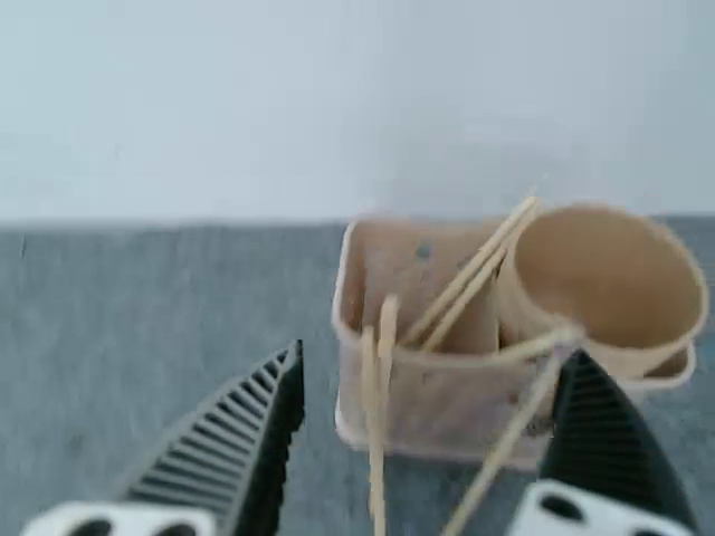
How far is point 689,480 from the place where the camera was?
11.69 inches

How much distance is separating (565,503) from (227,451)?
0.177 ft

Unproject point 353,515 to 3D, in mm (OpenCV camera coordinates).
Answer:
(3, 135, 273)

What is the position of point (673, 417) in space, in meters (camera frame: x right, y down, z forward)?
(0.196, 0.092, 0.306)

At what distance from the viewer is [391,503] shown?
276 mm

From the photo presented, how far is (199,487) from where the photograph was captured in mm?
81

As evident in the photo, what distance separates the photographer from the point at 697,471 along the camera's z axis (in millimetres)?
299

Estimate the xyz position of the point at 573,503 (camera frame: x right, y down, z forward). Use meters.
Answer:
(0.031, 0.033, 0.071)

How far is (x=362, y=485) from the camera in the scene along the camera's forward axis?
0.279 meters

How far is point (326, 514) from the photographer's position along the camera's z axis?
0.272 metres

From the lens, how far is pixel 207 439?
0.091 metres

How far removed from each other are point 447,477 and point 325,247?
0.174 metres

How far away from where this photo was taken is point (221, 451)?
8.8 centimetres

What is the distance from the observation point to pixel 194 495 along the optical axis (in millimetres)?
80
